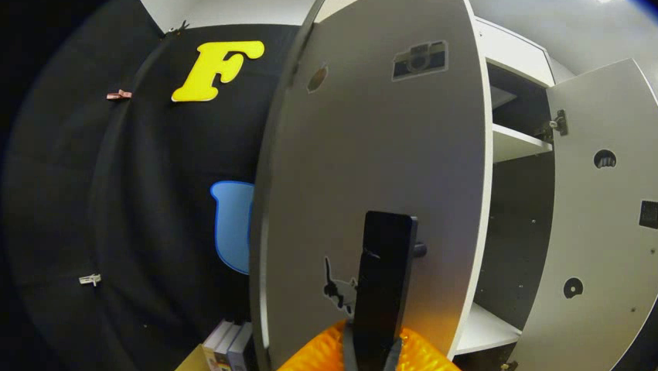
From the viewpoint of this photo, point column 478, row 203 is 99 millimetres away.
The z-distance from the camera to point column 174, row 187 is 566 millimetres.
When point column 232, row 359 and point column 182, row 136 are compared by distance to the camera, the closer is point column 232, row 359.
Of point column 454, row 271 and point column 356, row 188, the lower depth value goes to point column 454, row 271.
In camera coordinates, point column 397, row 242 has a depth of 97 millimetres.
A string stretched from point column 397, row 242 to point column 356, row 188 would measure 67 millimetres.
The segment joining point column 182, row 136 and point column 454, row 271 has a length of 695 millimetres.
